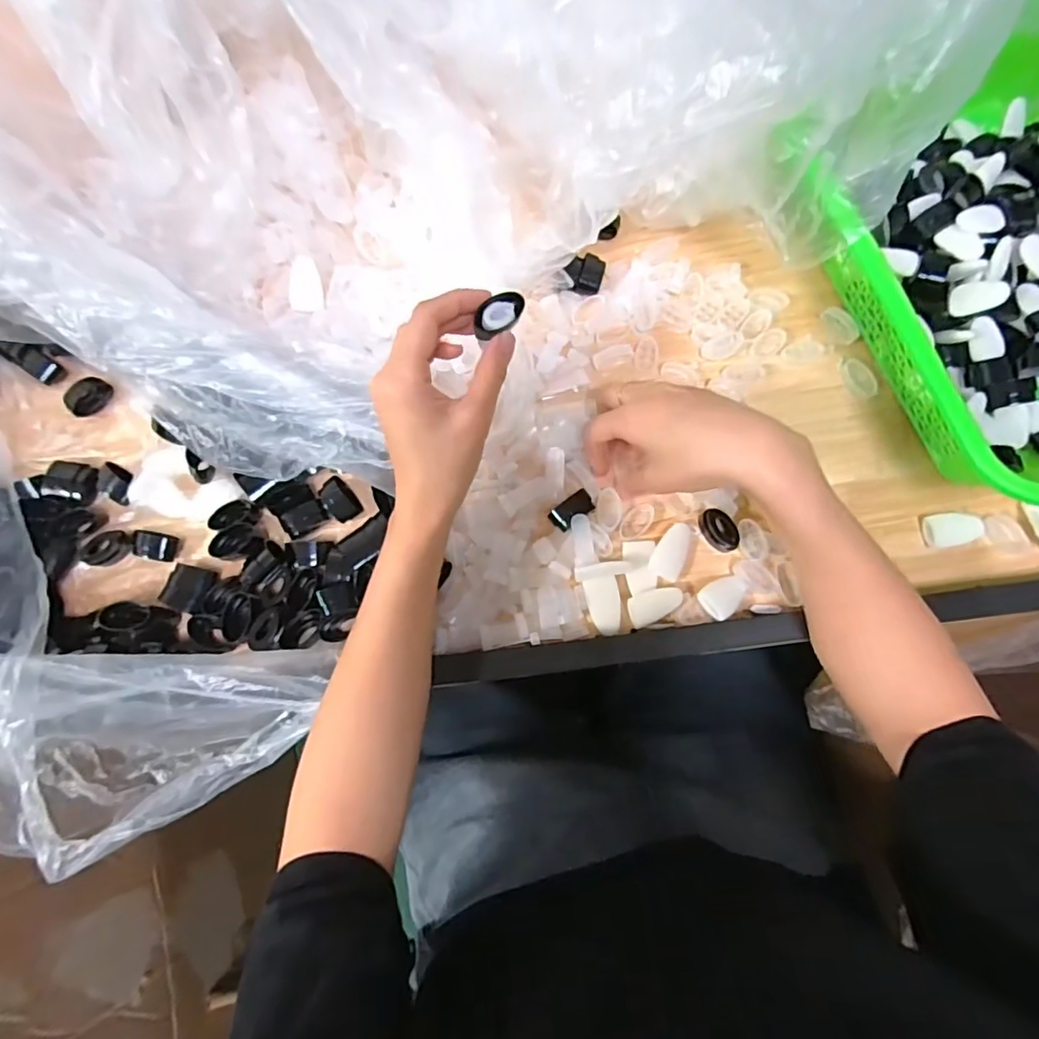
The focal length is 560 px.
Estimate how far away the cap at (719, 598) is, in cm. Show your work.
Opposite edges: (705, 611), (744, 581)
True size ~ 3.5 cm
Apparent size = sqrt((744 - 705)**2 + (611 - 581)**2) = 49 px
Distance from the camera = focal length * true size / apparent size = 560 * 3.5 / 49 = 40.0 cm
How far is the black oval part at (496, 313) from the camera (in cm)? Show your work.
Opposite edges: (473, 327), (525, 301)
True size ~ 3.5 cm
Apparent size = sqrt((525 - 473)**2 + (327 - 301)**2) = 58 px
Distance from the camera = focal length * true size / apparent size = 560 * 3.5 / 58 = 33.8 cm
